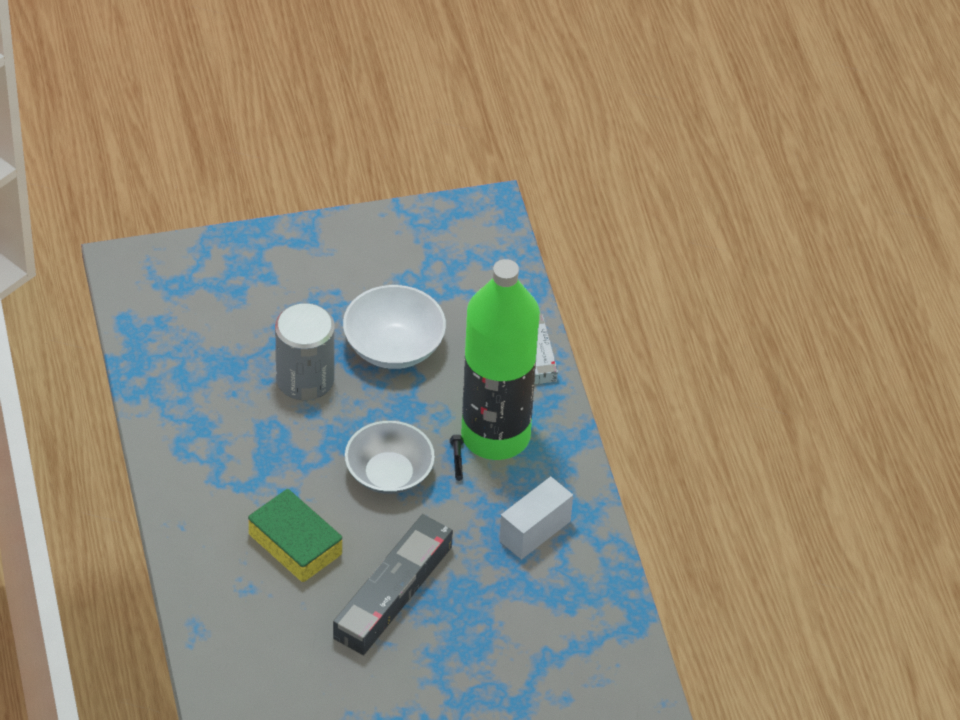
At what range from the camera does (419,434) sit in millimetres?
4103

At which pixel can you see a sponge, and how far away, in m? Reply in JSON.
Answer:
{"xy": [295, 535], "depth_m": 3.990}

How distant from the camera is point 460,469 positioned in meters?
4.096

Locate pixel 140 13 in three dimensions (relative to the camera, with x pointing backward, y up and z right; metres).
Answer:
(-5.660, 0.595, -0.583)

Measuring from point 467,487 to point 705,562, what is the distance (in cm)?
93.7

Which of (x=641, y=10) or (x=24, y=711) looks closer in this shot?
(x=24, y=711)

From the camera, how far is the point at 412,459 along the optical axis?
4.110m

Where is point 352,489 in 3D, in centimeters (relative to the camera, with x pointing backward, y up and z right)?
(-408.4, -16.1, -15.8)

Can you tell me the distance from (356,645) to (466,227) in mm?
701

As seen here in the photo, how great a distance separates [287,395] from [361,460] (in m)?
0.143

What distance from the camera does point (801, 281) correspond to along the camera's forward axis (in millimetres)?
5318

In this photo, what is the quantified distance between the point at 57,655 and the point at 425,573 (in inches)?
26.16

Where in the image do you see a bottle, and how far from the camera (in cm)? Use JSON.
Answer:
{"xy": [500, 366], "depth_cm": 398.3}

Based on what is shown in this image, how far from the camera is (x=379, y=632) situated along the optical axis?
3.935m

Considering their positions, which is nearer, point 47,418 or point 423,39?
point 47,418

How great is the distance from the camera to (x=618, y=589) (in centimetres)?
400.0

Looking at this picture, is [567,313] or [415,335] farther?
[567,313]

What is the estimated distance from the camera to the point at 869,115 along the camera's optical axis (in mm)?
5564

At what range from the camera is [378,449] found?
411.7 cm
